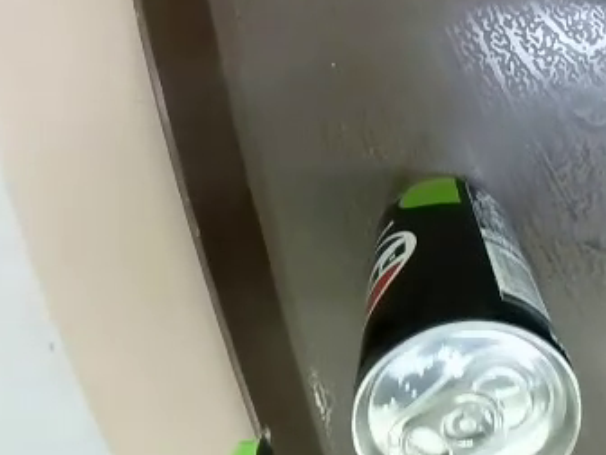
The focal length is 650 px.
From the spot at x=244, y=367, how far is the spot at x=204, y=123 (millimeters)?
Straight line: 94 millimeters.
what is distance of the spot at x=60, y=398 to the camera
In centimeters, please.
Maybe 30.5 centimeters.
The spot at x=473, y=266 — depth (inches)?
6.2 inches.
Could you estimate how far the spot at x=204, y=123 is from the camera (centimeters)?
The camera is 23.5 centimeters from the spot at x=204, y=123.
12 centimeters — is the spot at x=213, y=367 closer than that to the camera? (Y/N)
N
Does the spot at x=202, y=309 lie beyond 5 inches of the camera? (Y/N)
Y
